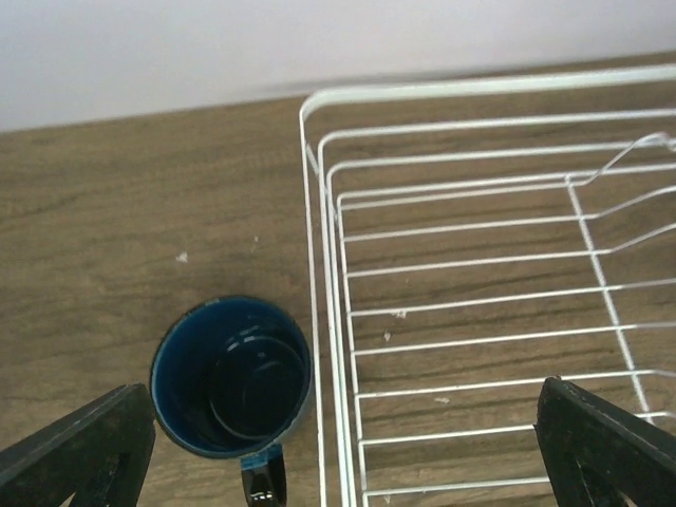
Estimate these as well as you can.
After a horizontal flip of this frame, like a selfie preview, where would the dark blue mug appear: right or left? right
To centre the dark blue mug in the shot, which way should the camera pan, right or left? left
